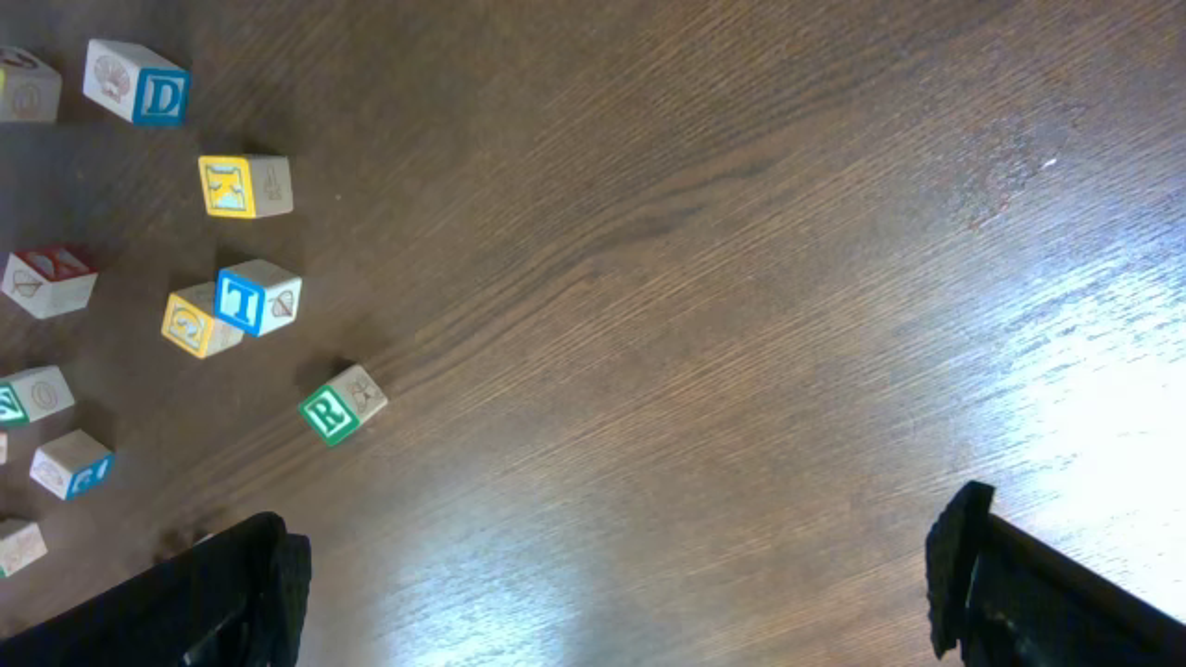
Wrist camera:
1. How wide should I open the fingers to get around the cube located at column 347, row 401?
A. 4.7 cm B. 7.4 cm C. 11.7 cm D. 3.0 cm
D
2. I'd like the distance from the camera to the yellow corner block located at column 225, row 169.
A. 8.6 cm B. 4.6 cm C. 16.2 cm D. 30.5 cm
D
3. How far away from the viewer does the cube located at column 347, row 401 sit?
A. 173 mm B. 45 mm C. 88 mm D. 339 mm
D
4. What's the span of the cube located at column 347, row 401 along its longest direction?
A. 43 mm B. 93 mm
A
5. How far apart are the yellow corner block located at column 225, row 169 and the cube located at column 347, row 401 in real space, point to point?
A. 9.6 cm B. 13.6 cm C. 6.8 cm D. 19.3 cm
B
